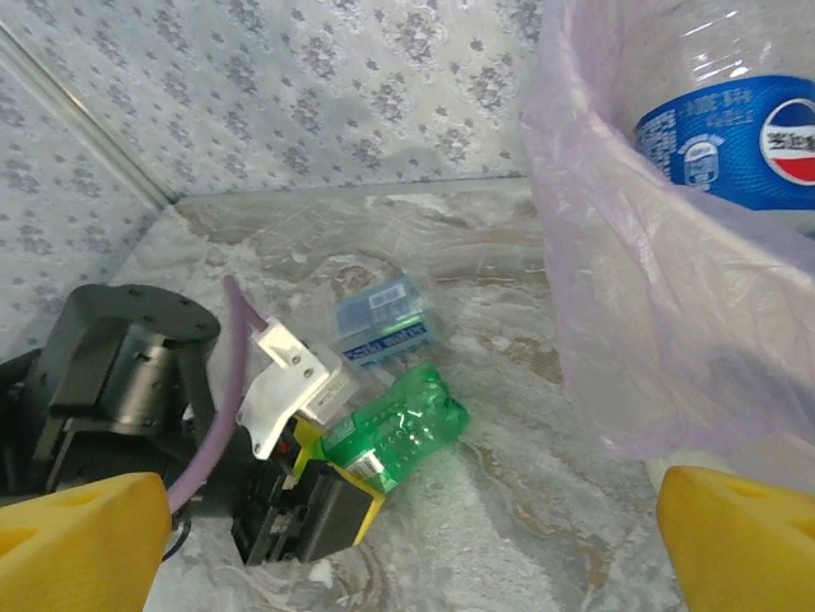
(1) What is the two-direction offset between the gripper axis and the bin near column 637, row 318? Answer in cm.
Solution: 5 centimeters right, 2 centimeters up
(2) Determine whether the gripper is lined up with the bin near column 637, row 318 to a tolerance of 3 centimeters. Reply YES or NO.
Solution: NO
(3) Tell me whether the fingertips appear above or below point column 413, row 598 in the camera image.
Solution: above
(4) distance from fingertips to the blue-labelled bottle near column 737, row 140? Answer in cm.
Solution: 14 centimeters
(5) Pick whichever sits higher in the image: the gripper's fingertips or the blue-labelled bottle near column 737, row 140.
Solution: the blue-labelled bottle near column 737, row 140
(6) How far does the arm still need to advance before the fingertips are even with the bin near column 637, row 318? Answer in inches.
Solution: 1 inch
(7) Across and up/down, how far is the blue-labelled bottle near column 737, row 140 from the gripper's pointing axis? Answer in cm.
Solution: 10 centimeters right, 5 centimeters up
